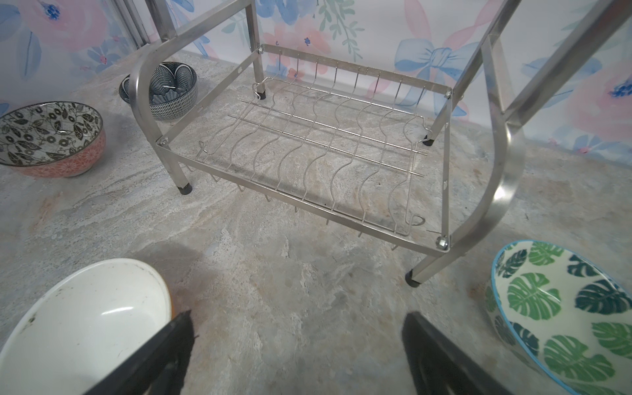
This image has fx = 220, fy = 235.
Which is nearer to the camera, would you say: the point at [370, 297] or the point at [58, 217]? Tell me briefly.
Answer: Closer: the point at [370, 297]
Could you estimate how far the point at [185, 65] is from the camera? Tell me briefly.
Answer: I'd say 375 millimeters.
Please tell me whether the point at [491, 222] or the point at [222, 314] is farther from the camera. Tell me briefly.
Answer: Farther: the point at [222, 314]
distance camera the point at [196, 19]
Tell me briefly.
Answer: I'd say 254 millimeters.
So is the point at [402, 225] further from the camera than 200 millimeters, would you say?
Answer: yes
distance the point at [58, 217] and the point at [185, 65]
Tell me briefly.
Answer: I'd say 276 millimeters.
